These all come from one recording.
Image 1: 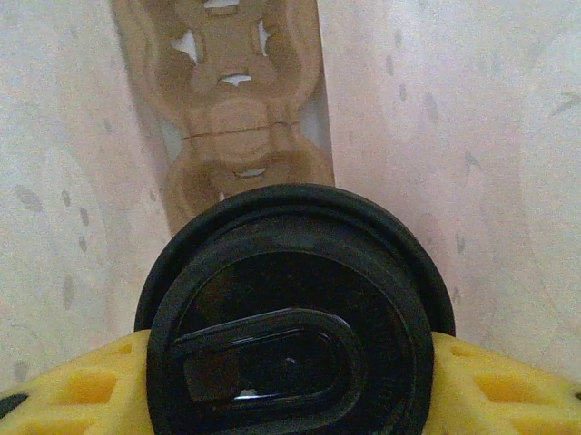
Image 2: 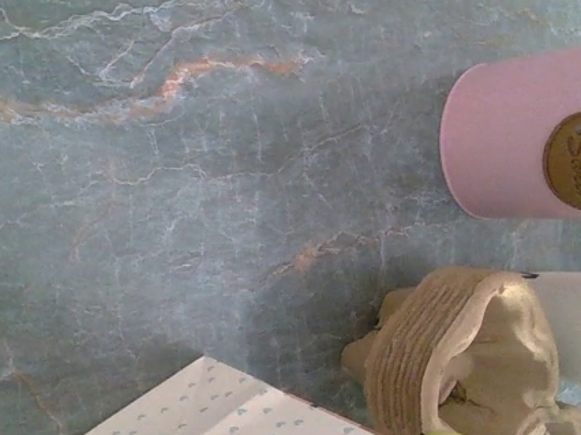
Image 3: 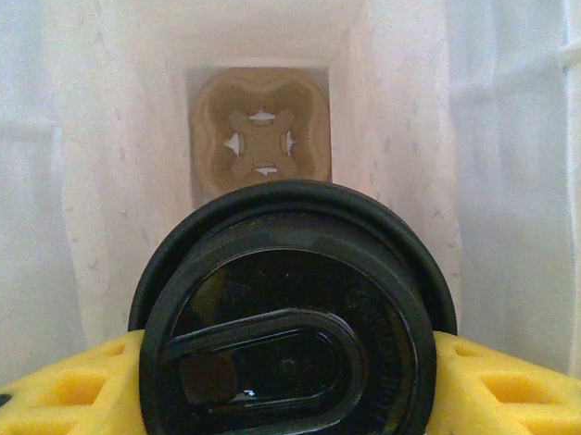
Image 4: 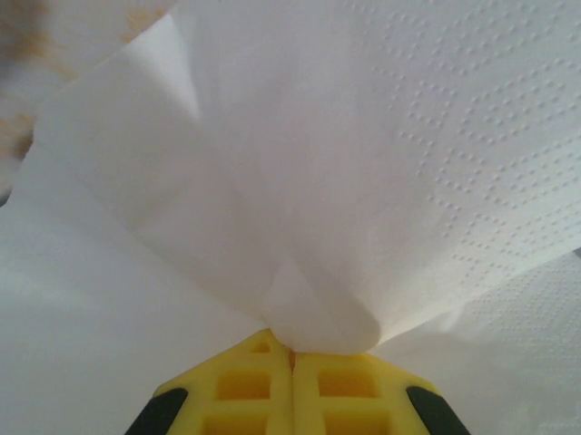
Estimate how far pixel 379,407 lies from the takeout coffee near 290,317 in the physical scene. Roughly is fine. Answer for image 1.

About 3 cm apart.

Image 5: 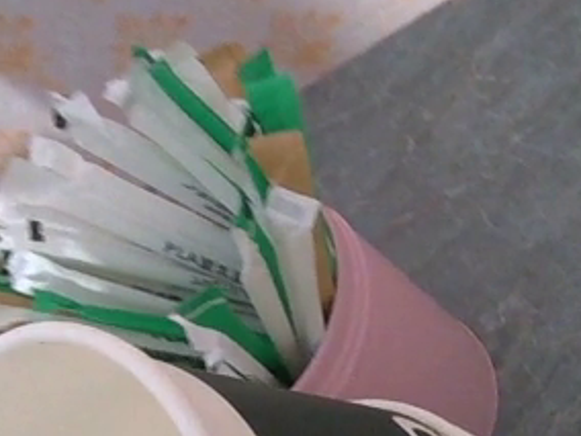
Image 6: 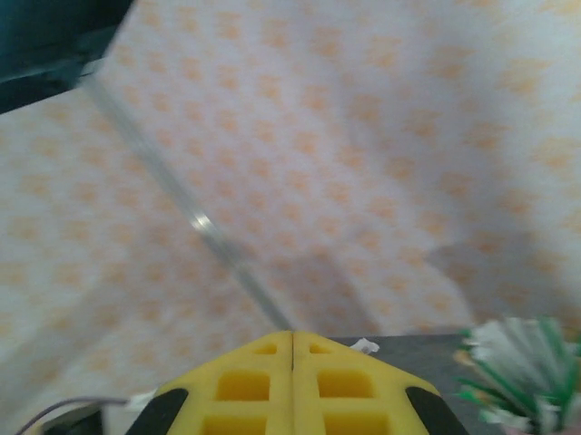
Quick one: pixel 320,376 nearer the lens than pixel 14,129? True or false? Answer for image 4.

True.

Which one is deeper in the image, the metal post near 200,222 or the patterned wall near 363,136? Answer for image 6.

The metal post is further away.

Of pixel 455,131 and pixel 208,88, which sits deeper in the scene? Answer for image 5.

Pixel 455,131, I'd say.

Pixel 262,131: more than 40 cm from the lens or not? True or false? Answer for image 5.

False.

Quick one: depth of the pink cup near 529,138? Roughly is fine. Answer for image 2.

Depth: 32 cm.

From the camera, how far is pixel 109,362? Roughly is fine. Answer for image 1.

Close to 7 cm.

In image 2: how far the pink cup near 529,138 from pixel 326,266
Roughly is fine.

Around 13 cm.

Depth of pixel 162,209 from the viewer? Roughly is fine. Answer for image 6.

It's about 93 cm away.

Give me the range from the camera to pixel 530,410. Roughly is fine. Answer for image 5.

Its depth is about 38 cm.

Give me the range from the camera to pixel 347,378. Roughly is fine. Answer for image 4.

I'd estimate 7 cm.

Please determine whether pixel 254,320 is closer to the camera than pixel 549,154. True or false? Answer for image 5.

True.

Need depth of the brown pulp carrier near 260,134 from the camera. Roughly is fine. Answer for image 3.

Looks like 31 cm.

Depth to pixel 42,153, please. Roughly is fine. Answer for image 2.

Its depth is about 21 cm.

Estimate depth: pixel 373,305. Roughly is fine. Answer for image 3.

Approximately 8 cm.

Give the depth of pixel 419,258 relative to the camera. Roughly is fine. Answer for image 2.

Estimated at 35 cm.

